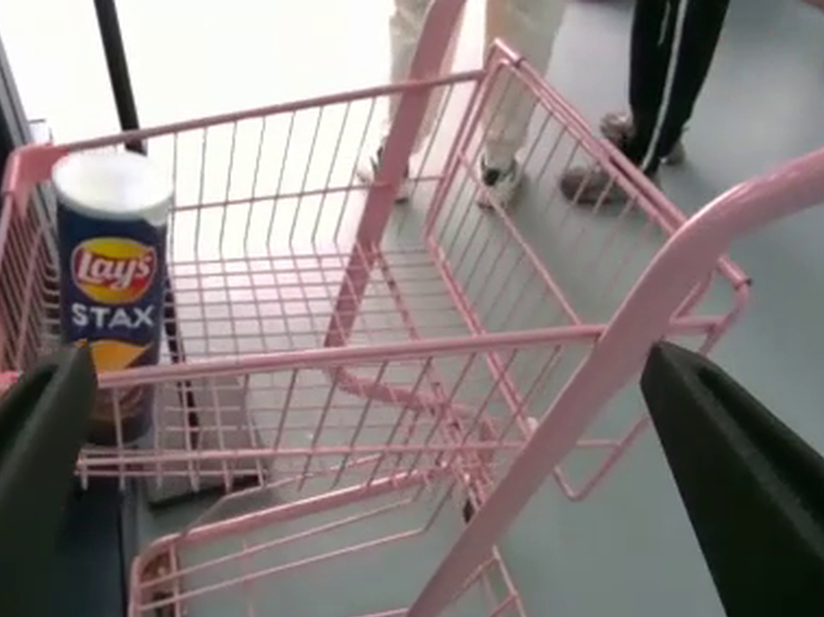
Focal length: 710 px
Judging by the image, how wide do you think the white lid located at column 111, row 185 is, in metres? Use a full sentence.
The real-world width of the white lid located at column 111, row 185 is close to 0.067 m.
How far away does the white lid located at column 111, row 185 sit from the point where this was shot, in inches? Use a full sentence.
The white lid located at column 111, row 185 sits 15.8 in from the camera.
